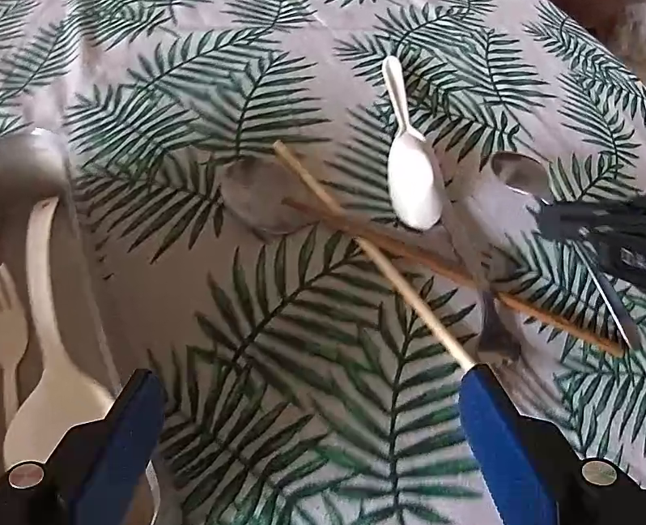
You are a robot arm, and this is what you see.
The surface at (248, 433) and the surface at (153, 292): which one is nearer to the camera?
The surface at (248, 433)

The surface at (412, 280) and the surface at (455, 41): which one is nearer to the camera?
The surface at (412, 280)

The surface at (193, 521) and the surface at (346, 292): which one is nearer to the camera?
The surface at (193, 521)

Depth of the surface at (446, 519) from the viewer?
0.192 m

